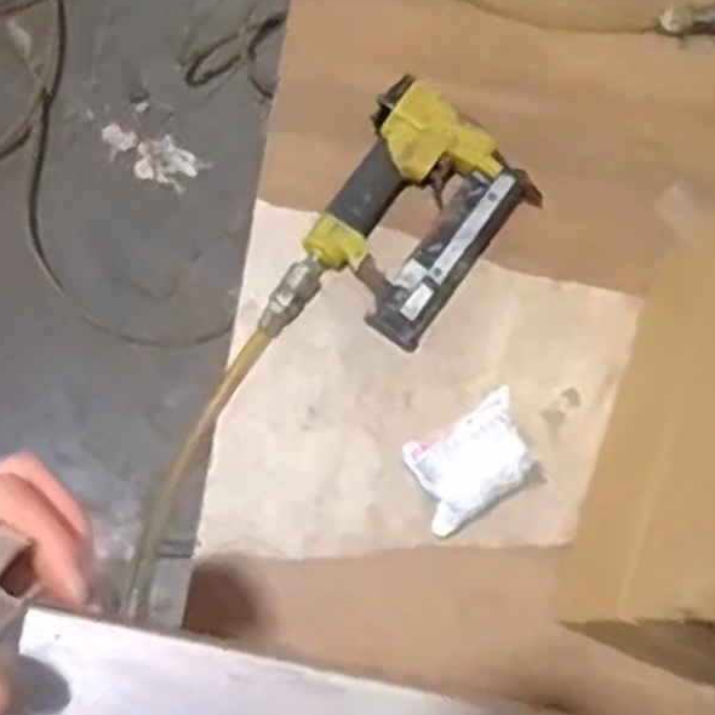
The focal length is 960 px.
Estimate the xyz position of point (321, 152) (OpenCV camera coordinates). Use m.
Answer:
(-0.032, -0.181, 0.842)

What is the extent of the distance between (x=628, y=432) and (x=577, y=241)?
187 millimetres

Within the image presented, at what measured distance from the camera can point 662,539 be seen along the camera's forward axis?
740mm

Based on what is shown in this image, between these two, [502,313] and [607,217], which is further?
[607,217]

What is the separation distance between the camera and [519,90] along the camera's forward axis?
0.905 m

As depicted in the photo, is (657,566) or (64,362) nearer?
(657,566)

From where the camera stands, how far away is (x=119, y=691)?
333 mm

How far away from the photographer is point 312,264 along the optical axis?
76.6 cm

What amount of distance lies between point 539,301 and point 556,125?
0.634 ft

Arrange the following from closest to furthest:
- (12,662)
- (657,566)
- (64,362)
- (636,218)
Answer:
(12,662), (657,566), (636,218), (64,362)

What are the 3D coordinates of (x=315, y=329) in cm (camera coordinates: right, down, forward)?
(-3.3, -2.3, 75.4)

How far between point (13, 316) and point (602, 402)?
0.861 m

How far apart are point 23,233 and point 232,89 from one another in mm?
404

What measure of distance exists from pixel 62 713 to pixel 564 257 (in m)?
0.654

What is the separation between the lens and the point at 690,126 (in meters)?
0.873

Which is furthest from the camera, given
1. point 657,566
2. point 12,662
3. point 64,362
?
point 64,362

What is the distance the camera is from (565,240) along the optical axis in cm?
88.5

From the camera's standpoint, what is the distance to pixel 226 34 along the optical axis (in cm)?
147.9

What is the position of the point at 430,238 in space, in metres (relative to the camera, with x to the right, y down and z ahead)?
(0.057, -0.095, 0.776)

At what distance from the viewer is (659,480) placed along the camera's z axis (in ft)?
2.512

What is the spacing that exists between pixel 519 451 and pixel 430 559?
0.342ft

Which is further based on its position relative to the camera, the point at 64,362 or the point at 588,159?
the point at 64,362

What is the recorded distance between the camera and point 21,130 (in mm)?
1394
